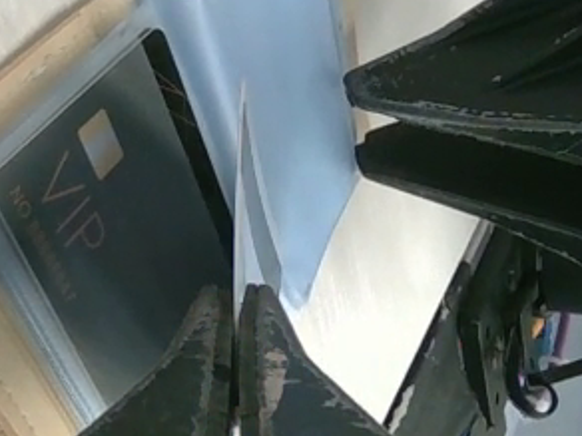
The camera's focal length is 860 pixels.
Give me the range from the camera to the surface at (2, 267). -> 13.8 centimetres
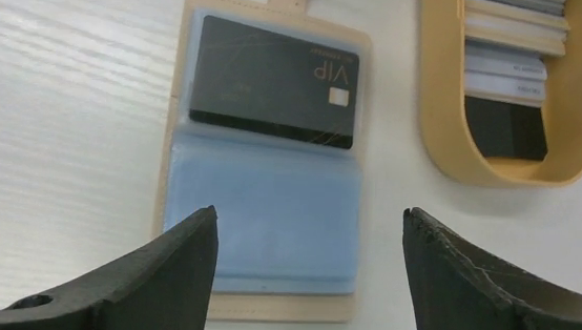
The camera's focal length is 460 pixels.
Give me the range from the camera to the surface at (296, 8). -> 24.7 centimetres
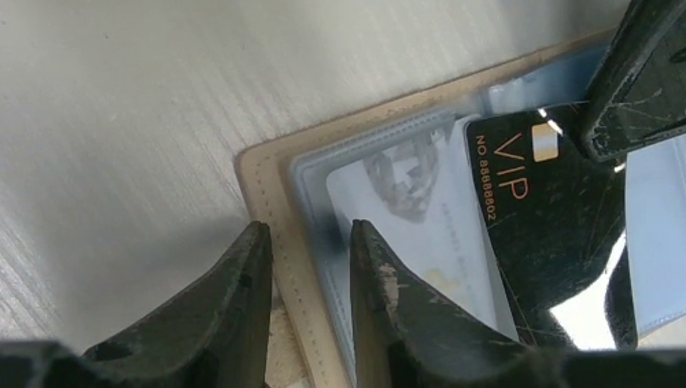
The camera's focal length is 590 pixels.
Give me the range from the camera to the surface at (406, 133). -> 16.1 centimetres
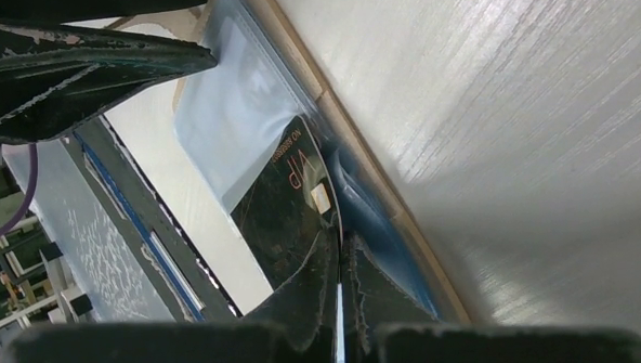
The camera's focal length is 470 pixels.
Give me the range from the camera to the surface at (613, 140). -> 8.7 centimetres
